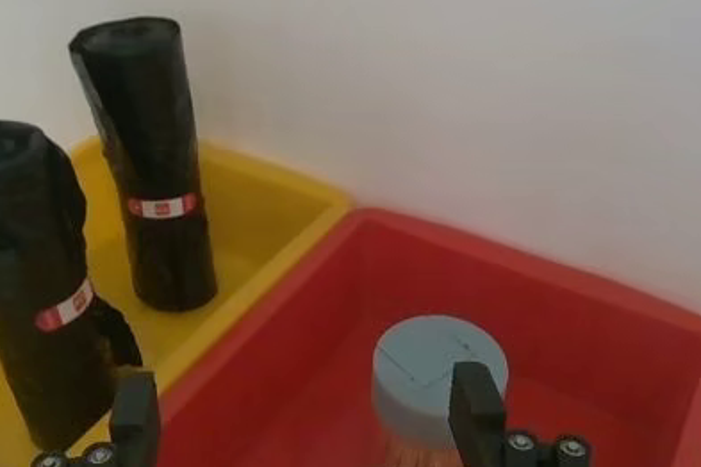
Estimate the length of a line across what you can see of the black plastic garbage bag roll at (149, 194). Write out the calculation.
Physical size ≈ 15.0 cm
Edges: (121, 20), (168, 308)
Size in the image = √((168 − 121)² + (308 − 20)²) = 292 px
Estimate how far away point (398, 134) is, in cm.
32.3
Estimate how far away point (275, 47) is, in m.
0.34
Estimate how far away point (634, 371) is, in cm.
29.6
